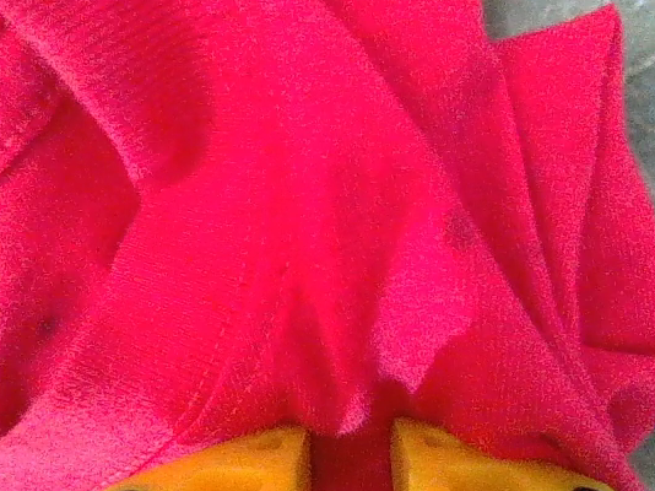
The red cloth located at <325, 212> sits 4.5 cm from the gripper's fingertips.
